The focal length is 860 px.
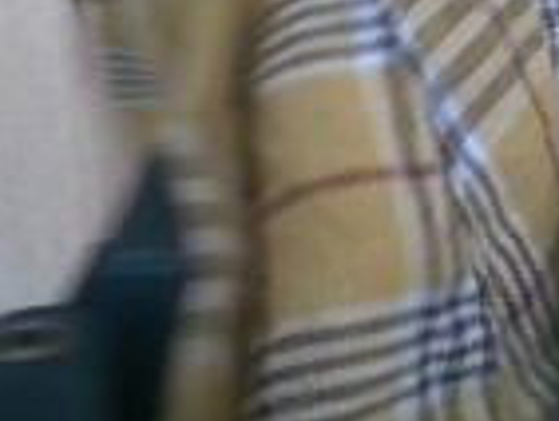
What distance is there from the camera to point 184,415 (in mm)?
75

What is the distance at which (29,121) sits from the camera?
12.9 cm

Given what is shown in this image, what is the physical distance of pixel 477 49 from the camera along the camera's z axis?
0.292ft

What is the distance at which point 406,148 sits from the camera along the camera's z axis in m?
0.081

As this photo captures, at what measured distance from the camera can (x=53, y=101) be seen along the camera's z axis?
13.1 cm

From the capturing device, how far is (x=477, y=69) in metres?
0.089

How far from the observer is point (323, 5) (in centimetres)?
8.5

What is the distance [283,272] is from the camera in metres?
0.079

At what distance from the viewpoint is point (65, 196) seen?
0.124m

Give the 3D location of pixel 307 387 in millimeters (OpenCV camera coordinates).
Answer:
(3, 15, 77)
